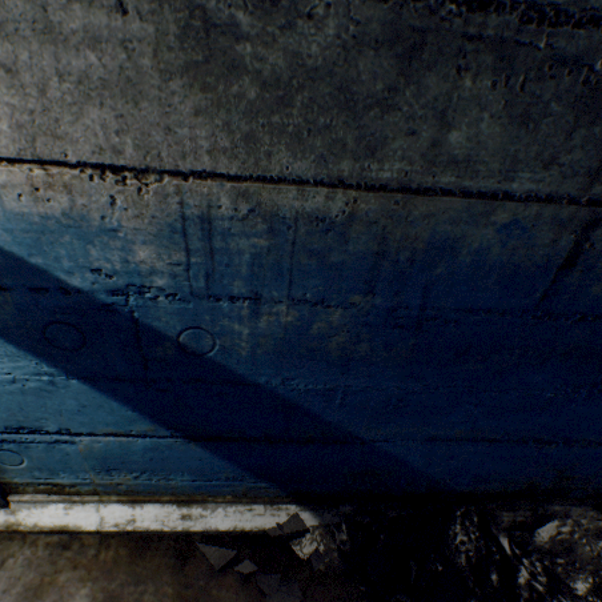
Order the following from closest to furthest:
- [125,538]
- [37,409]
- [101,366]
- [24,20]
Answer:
[24,20] → [101,366] → [37,409] → [125,538]

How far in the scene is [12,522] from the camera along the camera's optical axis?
172 centimetres

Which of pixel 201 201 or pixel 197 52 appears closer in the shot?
pixel 197 52

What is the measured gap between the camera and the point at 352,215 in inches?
40.8

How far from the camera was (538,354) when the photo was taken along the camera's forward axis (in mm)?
1361

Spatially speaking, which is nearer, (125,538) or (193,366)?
(193,366)

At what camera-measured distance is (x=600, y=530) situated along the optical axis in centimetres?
195

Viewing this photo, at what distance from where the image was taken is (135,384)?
1343 millimetres

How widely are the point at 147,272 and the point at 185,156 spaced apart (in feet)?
1.05

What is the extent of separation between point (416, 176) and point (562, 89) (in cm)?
31

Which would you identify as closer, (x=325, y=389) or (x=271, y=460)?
(x=325, y=389)

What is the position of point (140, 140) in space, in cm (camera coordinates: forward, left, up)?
(91, 33, 32)

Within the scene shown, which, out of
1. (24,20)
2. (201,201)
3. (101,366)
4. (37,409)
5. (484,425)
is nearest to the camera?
(24,20)

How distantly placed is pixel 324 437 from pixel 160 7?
4.37ft

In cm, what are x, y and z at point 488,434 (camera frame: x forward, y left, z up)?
(162, -72, -52)

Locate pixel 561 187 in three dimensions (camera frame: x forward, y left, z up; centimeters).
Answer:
(103, -60, 25)

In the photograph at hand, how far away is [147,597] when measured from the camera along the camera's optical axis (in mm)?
1596

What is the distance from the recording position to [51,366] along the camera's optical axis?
128cm

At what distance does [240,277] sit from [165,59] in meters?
0.49

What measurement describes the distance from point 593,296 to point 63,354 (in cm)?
155

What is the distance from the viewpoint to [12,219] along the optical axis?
3.26 ft

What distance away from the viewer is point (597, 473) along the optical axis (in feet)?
6.04

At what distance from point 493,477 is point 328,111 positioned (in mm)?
1675
